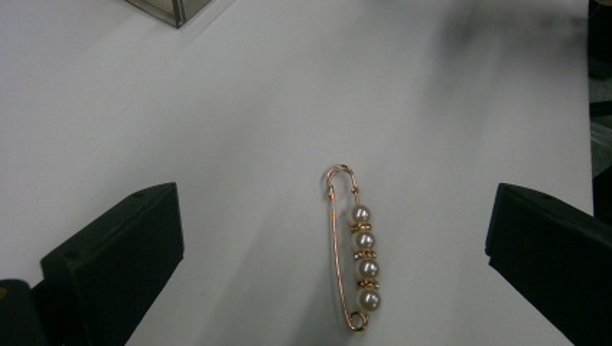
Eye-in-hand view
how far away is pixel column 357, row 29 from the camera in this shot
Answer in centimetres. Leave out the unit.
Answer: 22.3
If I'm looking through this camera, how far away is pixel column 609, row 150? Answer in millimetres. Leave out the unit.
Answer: 1122
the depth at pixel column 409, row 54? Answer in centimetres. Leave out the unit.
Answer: 22.0
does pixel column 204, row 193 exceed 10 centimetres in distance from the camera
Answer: yes
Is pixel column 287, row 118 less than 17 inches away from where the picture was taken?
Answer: yes
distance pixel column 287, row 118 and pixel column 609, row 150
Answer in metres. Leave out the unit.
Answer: 1.453
